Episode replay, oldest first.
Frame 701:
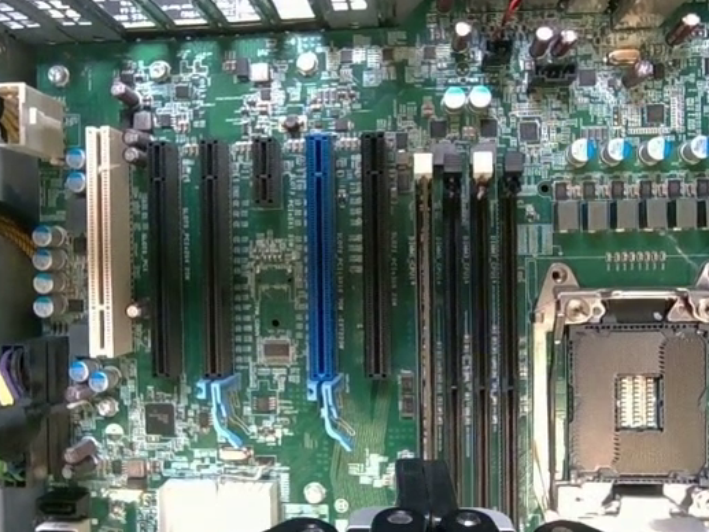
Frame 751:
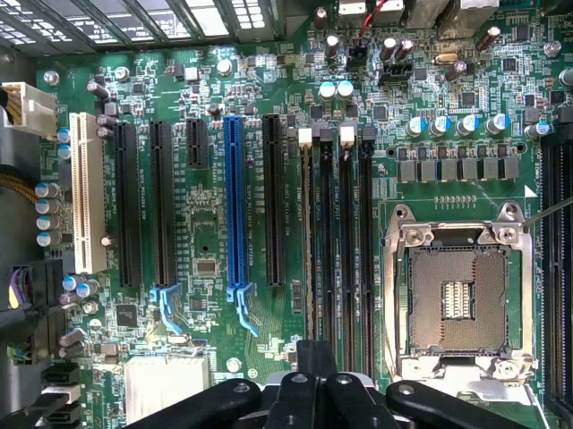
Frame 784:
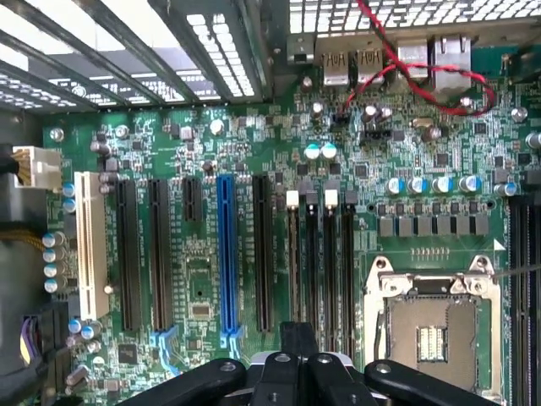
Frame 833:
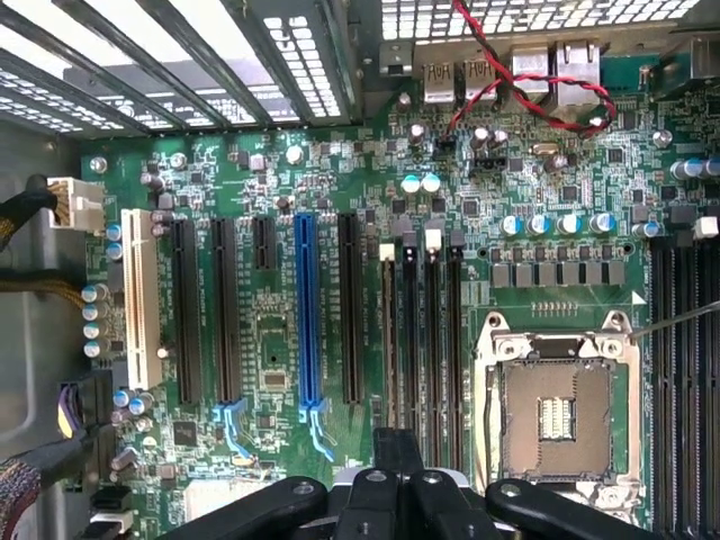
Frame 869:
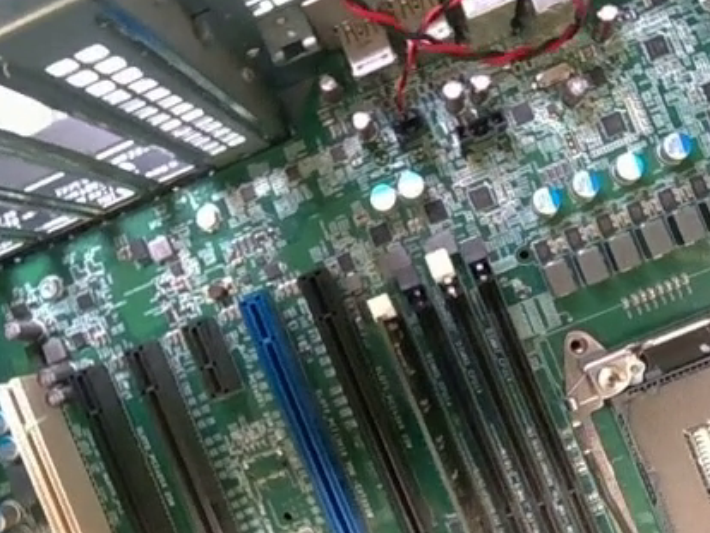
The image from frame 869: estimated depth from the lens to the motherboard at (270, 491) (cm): 22
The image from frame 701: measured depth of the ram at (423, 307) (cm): 20
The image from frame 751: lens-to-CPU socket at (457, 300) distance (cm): 19
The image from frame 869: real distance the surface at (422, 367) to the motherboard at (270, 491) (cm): 7
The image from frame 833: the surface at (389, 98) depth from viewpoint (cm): 21
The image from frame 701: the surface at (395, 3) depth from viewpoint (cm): 20
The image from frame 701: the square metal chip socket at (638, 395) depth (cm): 19
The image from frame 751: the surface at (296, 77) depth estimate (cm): 19
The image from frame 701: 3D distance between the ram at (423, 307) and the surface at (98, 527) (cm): 16
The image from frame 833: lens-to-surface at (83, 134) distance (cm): 21
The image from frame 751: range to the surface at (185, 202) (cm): 20
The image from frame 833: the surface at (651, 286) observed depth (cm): 20
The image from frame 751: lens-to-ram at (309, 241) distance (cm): 19
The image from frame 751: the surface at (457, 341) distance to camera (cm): 19
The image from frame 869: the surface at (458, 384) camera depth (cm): 20
